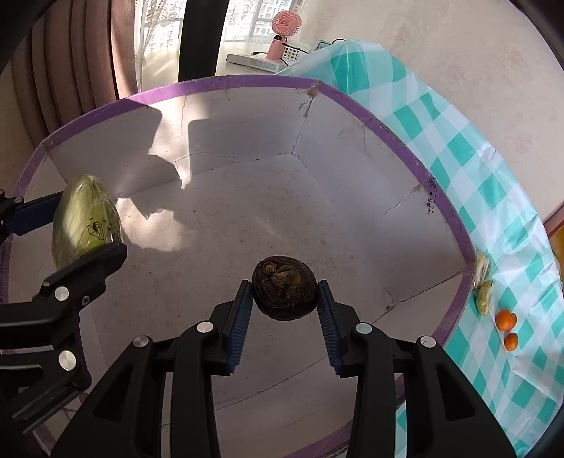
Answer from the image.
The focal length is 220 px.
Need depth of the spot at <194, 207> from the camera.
220 mm
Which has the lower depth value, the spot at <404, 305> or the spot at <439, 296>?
the spot at <439, 296>
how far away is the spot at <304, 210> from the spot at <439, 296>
170 mm
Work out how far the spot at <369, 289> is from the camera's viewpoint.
217 mm
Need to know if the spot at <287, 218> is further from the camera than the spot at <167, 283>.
yes
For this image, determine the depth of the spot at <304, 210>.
249 mm
